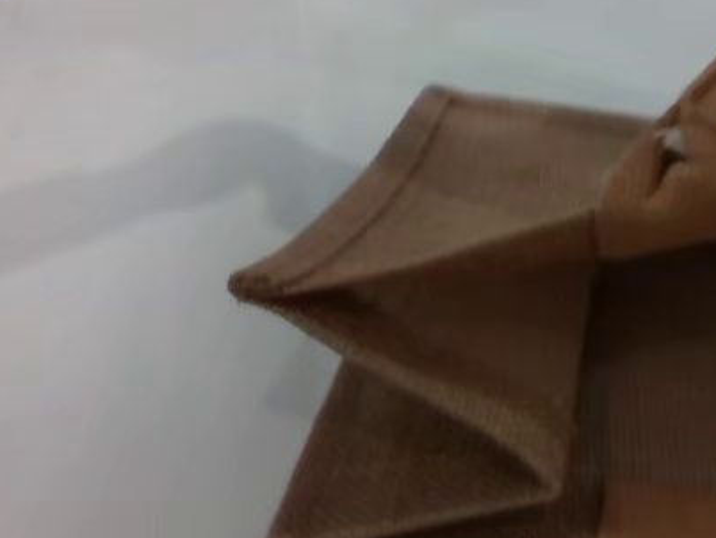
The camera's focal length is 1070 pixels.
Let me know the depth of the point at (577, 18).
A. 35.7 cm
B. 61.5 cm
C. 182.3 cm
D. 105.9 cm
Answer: B
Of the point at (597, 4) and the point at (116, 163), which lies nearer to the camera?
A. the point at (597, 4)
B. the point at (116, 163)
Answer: B
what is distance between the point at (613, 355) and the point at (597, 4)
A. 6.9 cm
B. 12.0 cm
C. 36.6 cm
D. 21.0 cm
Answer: C
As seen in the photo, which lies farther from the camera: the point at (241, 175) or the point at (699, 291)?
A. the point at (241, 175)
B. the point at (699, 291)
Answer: A
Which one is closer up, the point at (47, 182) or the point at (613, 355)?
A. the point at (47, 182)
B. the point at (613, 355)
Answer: B
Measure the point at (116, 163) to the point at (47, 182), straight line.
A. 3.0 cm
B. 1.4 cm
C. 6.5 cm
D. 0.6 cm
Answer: A
